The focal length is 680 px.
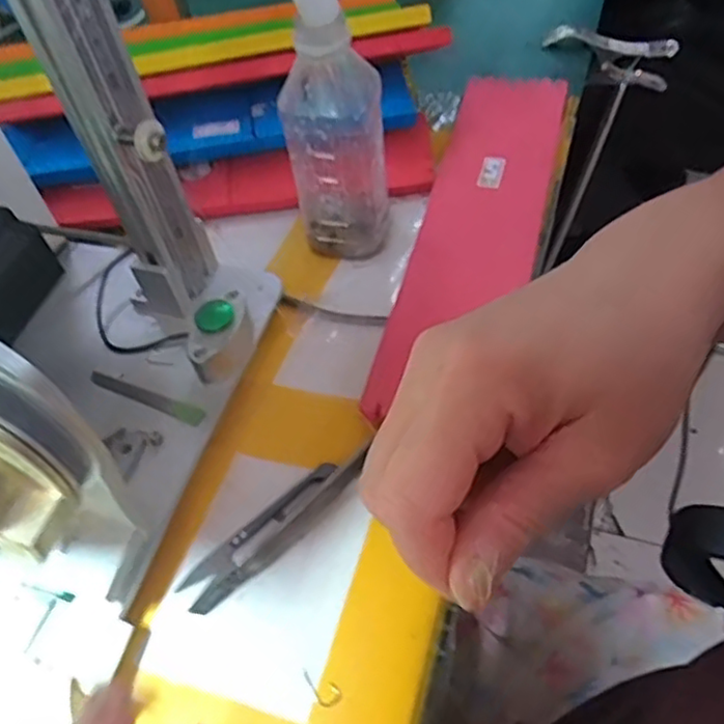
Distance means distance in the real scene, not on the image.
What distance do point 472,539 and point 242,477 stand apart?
0.754 feet

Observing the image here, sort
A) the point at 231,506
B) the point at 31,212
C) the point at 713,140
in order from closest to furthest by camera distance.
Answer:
the point at 231,506, the point at 31,212, the point at 713,140

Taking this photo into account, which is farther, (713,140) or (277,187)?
(713,140)

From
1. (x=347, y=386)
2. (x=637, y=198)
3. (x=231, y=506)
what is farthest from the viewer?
(x=637, y=198)

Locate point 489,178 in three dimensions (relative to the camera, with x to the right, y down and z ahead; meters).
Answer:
(0.094, -0.136, 0.507)

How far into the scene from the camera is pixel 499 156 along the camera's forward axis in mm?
515

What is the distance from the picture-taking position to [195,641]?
33.3 centimetres

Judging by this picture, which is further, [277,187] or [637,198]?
[637,198]

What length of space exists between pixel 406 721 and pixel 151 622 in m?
0.133

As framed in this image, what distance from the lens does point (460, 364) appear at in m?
0.173

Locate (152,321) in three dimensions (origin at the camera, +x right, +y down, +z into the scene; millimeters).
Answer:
(-136, -27, 446)

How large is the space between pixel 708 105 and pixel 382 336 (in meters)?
0.743

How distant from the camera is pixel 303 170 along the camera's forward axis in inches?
17.53

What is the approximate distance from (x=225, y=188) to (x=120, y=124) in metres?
0.179

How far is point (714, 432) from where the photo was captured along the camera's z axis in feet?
2.744

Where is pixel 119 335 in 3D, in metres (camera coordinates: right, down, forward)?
(-0.156, -0.017, 0.441)

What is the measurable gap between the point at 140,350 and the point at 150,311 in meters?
0.030

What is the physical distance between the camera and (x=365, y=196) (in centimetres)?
44.7

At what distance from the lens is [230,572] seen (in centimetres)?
35.4

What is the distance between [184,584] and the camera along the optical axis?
1.159ft

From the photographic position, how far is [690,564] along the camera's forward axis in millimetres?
569

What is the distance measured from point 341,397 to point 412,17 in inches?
12.19

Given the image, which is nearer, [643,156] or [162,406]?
[162,406]
